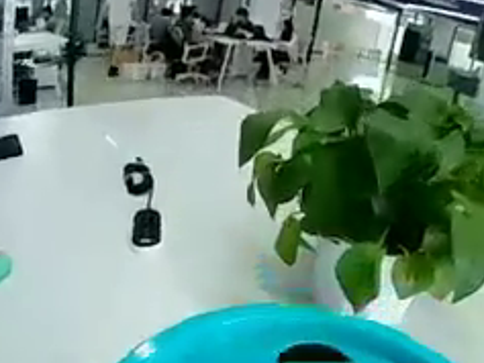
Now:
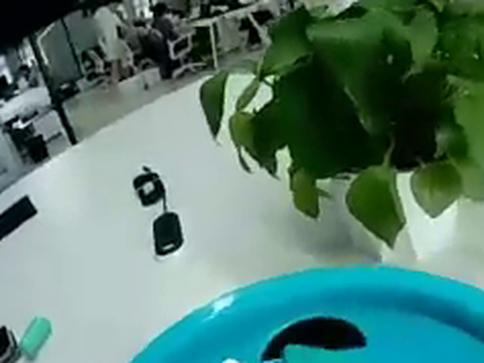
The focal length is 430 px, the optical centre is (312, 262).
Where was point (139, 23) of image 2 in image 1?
[166, 14]
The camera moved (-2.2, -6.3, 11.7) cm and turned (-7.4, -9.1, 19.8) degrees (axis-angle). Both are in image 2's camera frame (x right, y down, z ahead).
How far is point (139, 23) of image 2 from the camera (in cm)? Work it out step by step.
Match in image 1: (166, 14)
Lens distortion: too large to triangulate
Depth ≈ 476.1 cm
